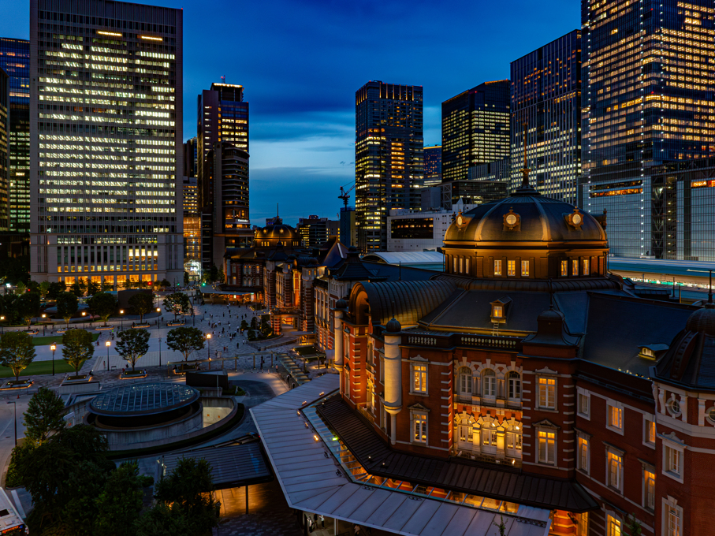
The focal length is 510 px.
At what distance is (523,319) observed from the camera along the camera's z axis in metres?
45.4

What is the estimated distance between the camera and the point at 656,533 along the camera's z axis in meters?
29.7

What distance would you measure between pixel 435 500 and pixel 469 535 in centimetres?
456

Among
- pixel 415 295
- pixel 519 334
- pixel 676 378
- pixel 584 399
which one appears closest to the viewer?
pixel 676 378

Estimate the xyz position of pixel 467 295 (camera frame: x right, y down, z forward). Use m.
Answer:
(10.90, 2.71, 50.48)

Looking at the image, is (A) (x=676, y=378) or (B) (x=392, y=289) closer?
(A) (x=676, y=378)

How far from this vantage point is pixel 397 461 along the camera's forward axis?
42292 millimetres

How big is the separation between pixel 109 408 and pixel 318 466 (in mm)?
27310

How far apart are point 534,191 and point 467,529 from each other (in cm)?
3629

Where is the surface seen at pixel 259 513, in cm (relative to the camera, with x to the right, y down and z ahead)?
(-804, 2029, 4250)

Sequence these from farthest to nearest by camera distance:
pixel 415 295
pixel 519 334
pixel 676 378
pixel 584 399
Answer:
pixel 415 295 > pixel 519 334 > pixel 584 399 > pixel 676 378

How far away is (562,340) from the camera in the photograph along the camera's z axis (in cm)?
3803

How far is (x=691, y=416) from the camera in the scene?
27615mm

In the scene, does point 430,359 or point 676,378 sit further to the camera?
point 430,359

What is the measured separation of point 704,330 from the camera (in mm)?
28102

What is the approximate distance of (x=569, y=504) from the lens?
3468 centimetres

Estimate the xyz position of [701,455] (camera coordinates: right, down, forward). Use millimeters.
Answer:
(18840, 10308, 27493)

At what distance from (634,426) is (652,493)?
395 centimetres

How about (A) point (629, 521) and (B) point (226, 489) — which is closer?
(A) point (629, 521)

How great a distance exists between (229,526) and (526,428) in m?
24.3

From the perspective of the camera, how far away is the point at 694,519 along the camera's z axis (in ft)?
90.5

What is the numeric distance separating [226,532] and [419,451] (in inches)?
647

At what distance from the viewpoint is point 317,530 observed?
1555 inches
